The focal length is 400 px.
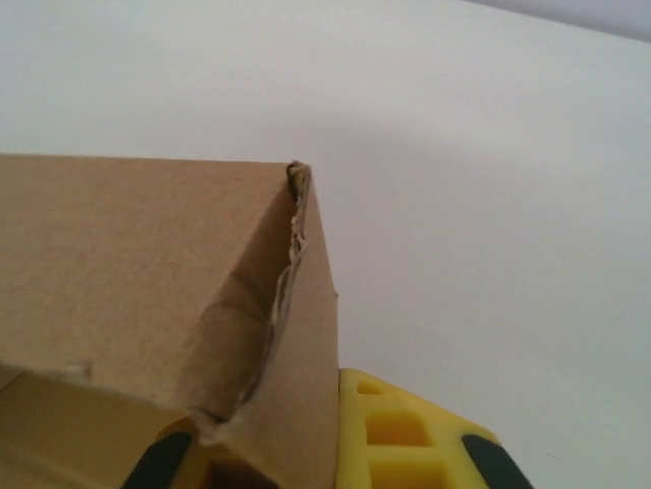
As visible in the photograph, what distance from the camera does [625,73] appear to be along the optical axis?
0.364m

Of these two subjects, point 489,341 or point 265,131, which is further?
point 265,131

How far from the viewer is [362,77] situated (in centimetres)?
37.9

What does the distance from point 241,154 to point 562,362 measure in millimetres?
294

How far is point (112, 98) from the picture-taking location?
385 millimetres

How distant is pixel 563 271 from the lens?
291 millimetres

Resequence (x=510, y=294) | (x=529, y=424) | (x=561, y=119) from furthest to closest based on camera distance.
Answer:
(x=561, y=119) > (x=510, y=294) > (x=529, y=424)

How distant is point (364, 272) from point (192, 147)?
0.191 meters

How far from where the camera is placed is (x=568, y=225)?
1.003 ft

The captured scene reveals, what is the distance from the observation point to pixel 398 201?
322 mm

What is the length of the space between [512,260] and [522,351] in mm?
66

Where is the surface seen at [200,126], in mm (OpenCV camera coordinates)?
(-115, -108, 365)

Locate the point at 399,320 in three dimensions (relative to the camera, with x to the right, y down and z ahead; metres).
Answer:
(0.053, 0.054, 0.283)

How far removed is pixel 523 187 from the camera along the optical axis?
1.054 ft

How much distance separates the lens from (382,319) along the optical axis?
284mm

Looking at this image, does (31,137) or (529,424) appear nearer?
(529,424)

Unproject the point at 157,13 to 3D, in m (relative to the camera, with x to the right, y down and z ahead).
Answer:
(-0.184, -0.251, 0.432)

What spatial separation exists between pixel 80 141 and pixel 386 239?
11.53 inches

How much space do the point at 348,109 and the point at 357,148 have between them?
4.5 centimetres

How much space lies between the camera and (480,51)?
385 millimetres

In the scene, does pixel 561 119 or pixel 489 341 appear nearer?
pixel 489 341

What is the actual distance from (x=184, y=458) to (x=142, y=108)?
389mm

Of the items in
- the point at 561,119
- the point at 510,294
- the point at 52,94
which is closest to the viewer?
the point at 510,294
